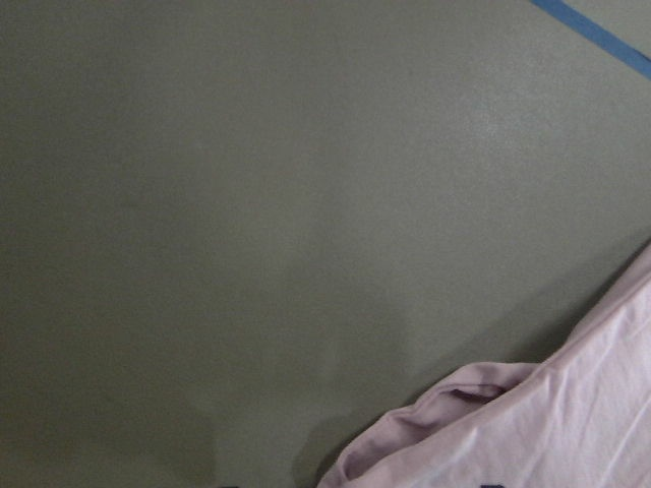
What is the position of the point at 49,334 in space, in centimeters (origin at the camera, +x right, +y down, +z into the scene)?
(-9.2, 2.9, 15.6)

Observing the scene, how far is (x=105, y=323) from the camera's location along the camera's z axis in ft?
0.53

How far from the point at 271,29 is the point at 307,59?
1.8 cm

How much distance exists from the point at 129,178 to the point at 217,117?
3.9cm

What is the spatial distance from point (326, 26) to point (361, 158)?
0.06 meters

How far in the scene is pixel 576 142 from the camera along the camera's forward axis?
0.21m

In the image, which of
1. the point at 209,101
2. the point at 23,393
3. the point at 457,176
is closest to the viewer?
the point at 23,393

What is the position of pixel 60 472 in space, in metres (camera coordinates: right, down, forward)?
(-0.086, 0.074, 0.153)

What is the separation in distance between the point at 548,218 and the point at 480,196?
3.4cm

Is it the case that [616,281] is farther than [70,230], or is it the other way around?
[616,281]

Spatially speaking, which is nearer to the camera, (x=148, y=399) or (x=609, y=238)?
(x=148, y=399)

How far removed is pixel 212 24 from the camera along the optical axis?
0.18m

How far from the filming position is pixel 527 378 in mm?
178

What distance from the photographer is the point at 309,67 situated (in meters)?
0.19

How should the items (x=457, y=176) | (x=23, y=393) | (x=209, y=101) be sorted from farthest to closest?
1. (x=457, y=176)
2. (x=209, y=101)
3. (x=23, y=393)

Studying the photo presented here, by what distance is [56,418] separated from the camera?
15.5cm

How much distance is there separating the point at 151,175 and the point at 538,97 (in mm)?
167

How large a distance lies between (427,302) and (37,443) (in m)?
0.14

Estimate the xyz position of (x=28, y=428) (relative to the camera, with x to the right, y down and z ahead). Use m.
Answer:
(-0.096, 0.059, 0.152)

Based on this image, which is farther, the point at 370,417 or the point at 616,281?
the point at 616,281

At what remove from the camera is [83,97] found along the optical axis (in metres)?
0.17

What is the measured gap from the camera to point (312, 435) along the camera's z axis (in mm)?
173

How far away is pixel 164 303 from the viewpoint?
0.17 meters
